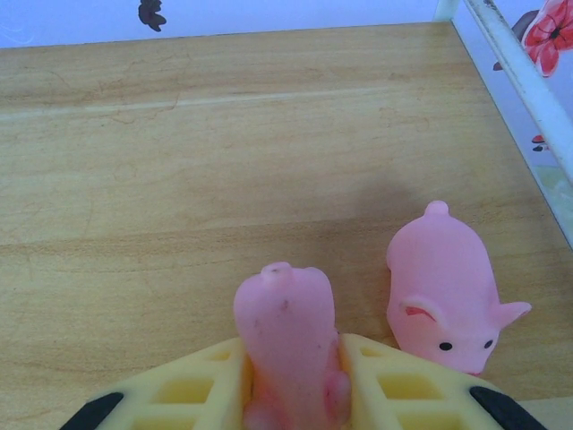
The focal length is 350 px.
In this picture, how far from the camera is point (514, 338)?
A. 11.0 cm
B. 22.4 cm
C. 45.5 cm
A. 11.0 cm
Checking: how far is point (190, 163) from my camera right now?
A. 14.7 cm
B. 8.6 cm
A. 14.7 cm
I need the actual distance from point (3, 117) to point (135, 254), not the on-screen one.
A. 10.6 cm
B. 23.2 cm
A. 10.6 cm
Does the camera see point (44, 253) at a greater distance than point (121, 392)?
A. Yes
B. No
A. Yes
